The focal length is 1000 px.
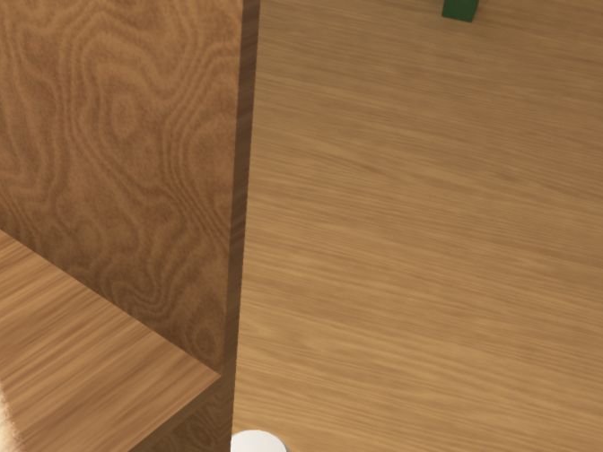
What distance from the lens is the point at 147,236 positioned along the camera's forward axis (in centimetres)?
50.0

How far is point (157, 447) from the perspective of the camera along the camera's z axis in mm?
592

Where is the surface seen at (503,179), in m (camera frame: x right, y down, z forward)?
(0.546, -0.125, 2.681)

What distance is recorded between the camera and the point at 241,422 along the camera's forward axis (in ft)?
6.330

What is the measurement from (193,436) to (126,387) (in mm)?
73

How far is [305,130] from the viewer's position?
9.157 ft

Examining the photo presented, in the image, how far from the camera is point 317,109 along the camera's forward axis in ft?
9.466

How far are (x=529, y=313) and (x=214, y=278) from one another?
187.1 cm

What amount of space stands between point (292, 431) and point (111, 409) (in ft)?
4.811

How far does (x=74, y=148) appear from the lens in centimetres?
50.6

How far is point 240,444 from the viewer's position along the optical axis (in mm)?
709

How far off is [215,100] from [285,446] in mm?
360

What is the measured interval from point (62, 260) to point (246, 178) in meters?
0.165

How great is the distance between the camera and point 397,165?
269.1 cm

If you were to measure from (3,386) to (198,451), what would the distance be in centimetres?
12.2

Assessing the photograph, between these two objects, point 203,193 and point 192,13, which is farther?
point 203,193

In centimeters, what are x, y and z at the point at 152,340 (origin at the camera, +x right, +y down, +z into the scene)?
(-7.9, 6.1, 53.1)

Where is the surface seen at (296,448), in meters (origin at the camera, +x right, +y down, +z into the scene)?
(-0.009, 0.423, 1.890)

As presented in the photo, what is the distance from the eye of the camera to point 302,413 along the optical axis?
1.961 metres
